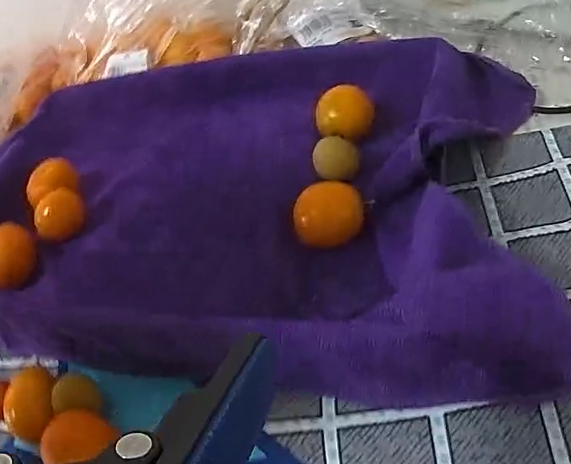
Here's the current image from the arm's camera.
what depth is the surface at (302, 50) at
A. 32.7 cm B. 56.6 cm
A. 32.7 cm
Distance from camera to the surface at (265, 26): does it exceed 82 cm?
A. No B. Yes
A. No
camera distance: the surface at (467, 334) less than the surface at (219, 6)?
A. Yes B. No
A. Yes
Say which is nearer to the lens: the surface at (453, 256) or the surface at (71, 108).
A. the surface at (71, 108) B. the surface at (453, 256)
B. the surface at (453, 256)
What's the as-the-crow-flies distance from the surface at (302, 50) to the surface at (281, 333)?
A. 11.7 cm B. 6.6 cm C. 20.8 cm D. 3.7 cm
C. 20.8 cm
